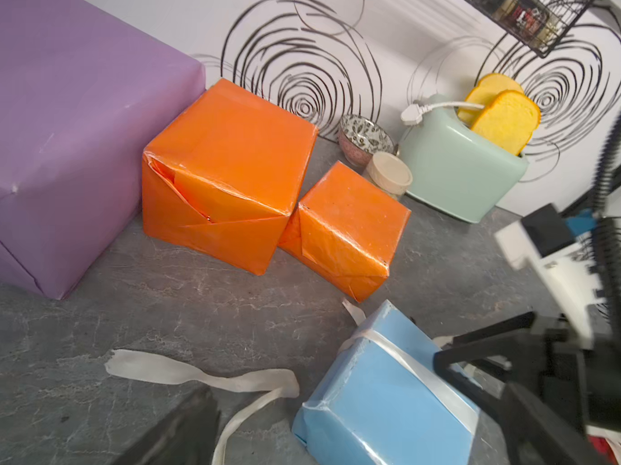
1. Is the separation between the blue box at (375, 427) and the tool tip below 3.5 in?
no
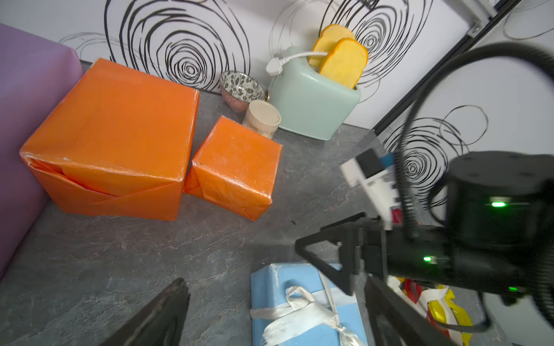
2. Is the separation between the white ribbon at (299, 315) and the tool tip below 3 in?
no
